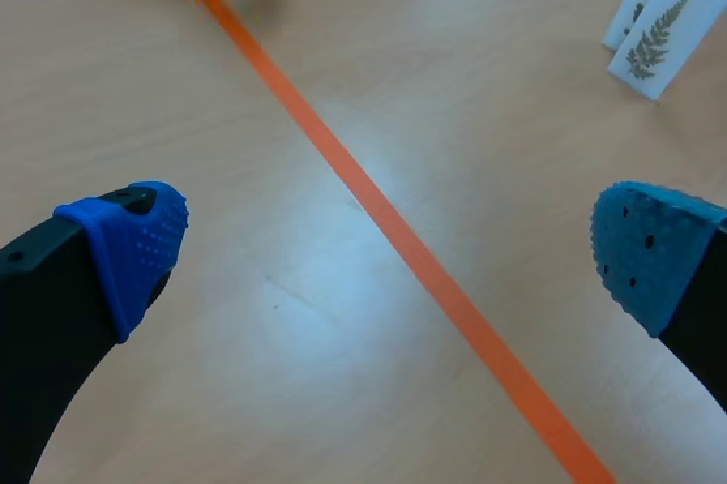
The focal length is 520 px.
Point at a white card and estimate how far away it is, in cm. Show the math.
Pixel: (688, 1)
Edge pixels: (643, 12), (695, 47)
Apparent size = √((695 - 643)² + (47 - 12)²) = 63 px
Actual size ≈ 5.4 cm
Distance from the camera = focal length · actual size / apparent size = 520 · 5.4 / 63 = 44.6 cm
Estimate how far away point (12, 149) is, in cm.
37.6
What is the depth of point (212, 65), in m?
0.448
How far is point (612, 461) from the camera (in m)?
0.280
